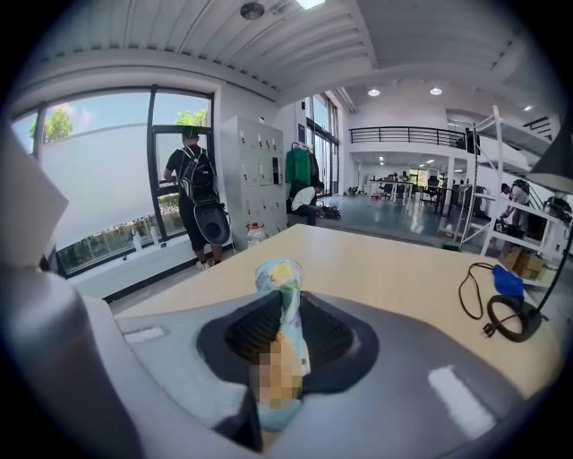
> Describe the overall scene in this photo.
This is a bright, high-ceilinged indoor workspace with large windows on the left, grey lockers and a railed upper level at the back. A light wood-coloured table fills the foreground, with a black cable and a blue item on its right side. One person wearing a backpack stands by the window, and another person is crouched or seated low near the lockers.
> What's the depth of the spot at (249,114) in this frame? Round it.
1.84 m
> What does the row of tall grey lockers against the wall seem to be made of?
The lockers seem to be made of painted metal.
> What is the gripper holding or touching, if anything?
A crumpled, colourful printed wrapper or packet
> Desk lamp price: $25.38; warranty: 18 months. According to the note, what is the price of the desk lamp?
$25.38
> What's the straight distance from the wrapper seen at (277,274) over to the spot at (367,238)? Round it.
0.51 m
